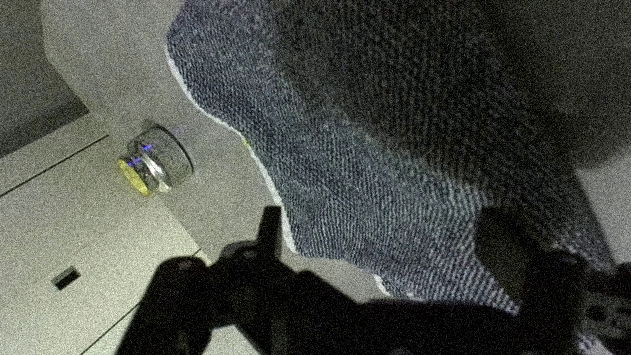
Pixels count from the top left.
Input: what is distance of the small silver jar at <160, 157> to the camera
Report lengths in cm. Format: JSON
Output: {"estimate_cm": 44.5}
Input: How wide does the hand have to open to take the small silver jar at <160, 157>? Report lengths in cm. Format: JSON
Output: {"estimate_cm": 8.3}
